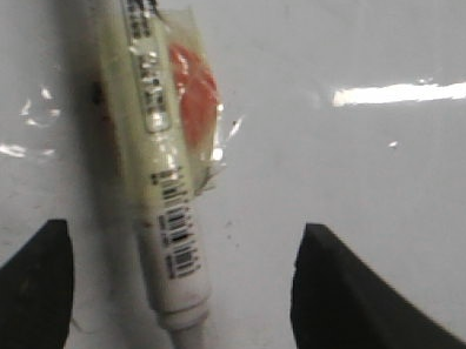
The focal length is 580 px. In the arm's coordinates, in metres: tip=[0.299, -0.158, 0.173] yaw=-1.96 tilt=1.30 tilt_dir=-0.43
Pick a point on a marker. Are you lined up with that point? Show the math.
Marker: at (124, 15)
Where the gripper would land, going straight down: (169, 316)
Gap right in the image: about -0.021 m
Gap up in the image: about 0.040 m
Image right, in the arm's axes = (cos(yaw), sin(yaw)) = (cos(-1.96), sin(-1.96)) = (-0.379, -0.925)
Image up, in the arm's axes = (-sin(yaw), cos(yaw)) = (0.925, -0.379)
Move = gap right * image right + gap up * image up = -0.021 * (-0.379, -0.925) + 0.040 * (0.925, -0.379) = (0.045, 0.004) m
New position = tip + move = (0.299, -0.158) + (0.045, 0.004) = (0.344, -0.154) m
Length of the move = sqrt(0.045^2 + 0.004^2) = 0.045 m
Lined up (within 0.02 m)? 0.045 >= 0.02, so no
